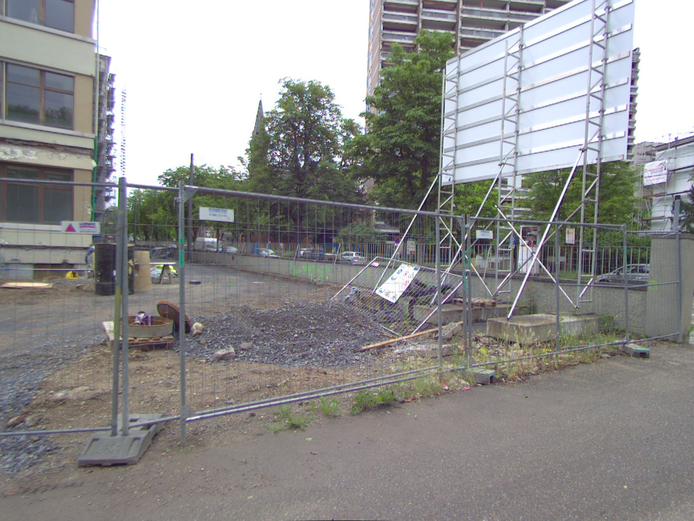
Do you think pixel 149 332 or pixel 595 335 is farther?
pixel 595 335

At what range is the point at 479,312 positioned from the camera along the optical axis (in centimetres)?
949

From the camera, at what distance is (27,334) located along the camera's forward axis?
22.9 feet

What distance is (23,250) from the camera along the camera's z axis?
1885cm

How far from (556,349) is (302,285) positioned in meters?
12.9

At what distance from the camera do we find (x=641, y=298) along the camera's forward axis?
842cm

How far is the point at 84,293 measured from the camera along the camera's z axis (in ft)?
41.6

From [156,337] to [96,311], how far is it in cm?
459

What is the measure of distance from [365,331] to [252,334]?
7.30 feet

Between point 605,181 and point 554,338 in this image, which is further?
point 605,181

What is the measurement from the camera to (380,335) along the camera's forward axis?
786cm

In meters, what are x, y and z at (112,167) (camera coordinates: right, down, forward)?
(-35.94, -13.69, 65.21)

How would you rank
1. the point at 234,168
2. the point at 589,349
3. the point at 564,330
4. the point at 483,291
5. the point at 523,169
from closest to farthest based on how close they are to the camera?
the point at 589,349
the point at 564,330
the point at 523,169
the point at 483,291
the point at 234,168

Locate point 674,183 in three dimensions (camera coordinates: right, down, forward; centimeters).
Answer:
(2882, -653, 3779)

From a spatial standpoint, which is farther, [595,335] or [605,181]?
[605,181]

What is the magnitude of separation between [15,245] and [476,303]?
19761mm

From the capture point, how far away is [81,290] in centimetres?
1314

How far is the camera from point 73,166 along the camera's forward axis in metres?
19.7

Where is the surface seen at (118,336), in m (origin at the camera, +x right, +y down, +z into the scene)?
(-3.34, 1.07, 6.22)

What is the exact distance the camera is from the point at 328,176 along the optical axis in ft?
87.5

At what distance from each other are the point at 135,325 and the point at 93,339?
0.89 m

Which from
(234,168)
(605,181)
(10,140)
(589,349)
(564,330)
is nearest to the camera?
(589,349)

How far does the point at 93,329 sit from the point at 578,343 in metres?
8.00
